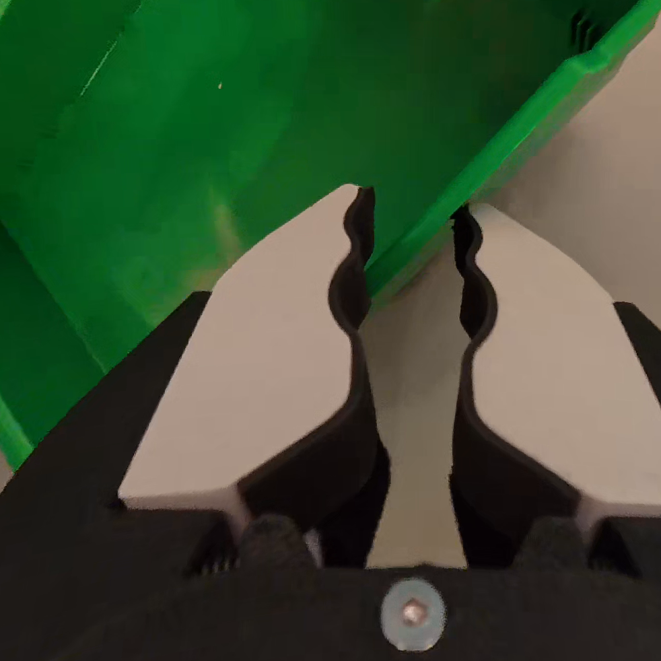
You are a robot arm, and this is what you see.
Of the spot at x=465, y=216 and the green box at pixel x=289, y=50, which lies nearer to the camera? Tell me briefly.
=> The spot at x=465, y=216 is closer.
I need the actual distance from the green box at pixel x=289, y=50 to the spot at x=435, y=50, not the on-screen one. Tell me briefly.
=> Around 6.3 centimeters, point to point.
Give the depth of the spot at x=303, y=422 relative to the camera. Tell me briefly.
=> 7.5 centimeters from the camera.
